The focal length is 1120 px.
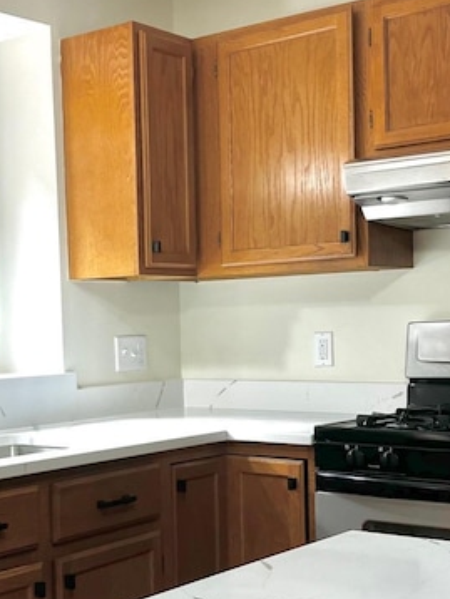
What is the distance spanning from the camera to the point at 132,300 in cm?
400

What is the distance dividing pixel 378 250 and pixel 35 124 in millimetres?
1203

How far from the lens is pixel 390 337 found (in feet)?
12.1

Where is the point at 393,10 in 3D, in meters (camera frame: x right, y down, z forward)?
(0.49, -0.83, 3.37)

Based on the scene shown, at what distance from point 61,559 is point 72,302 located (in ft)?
3.82

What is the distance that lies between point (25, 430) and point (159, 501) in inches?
21.8

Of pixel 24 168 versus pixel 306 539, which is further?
pixel 24 168

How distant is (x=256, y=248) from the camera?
12.0ft

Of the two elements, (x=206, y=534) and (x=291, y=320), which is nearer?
(x=206, y=534)

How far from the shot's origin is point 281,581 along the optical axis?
49.6 inches

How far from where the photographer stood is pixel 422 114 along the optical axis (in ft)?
10.8

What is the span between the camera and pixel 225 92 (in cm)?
372

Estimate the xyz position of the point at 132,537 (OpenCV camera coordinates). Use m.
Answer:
(-0.25, 0.65, 3.01)

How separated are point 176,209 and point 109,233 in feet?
0.79

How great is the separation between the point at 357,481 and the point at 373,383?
71cm

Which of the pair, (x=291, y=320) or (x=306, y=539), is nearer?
(x=306, y=539)

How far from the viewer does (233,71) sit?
370 centimetres

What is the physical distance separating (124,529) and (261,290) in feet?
4.15

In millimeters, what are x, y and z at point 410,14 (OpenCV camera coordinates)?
(529, -816, 3337)

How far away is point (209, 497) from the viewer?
10.8ft

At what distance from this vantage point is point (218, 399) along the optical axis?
409 centimetres
